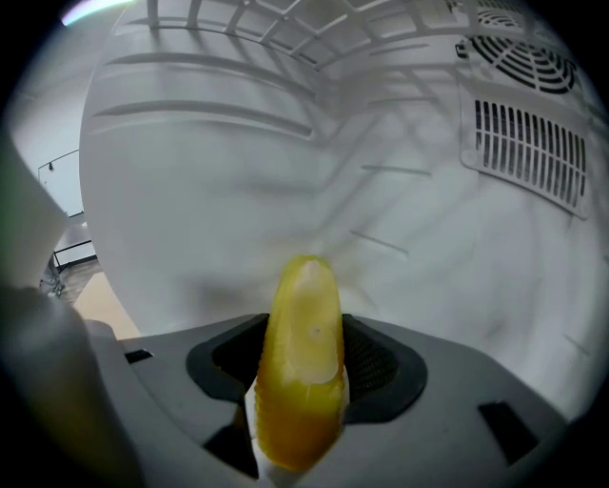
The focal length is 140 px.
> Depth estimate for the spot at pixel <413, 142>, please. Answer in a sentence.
The camera is separated from the spot at pixel <413, 142> by 7.2cm.
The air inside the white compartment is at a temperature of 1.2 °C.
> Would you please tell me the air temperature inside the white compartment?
1.2 °C
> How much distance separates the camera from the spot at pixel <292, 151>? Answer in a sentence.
The depth of the spot at pixel <292, 151> is 10.7cm.
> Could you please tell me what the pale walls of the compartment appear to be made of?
They appear to be made of smooth moulded plastic.
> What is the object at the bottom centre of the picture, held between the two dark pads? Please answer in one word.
Corn
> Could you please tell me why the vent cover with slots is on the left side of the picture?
The slotted vent cover is actually on the right side of the picture, near the top.
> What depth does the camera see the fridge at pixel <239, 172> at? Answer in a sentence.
The fridge at pixel <239, 172> is at a depth of 9.0cm.
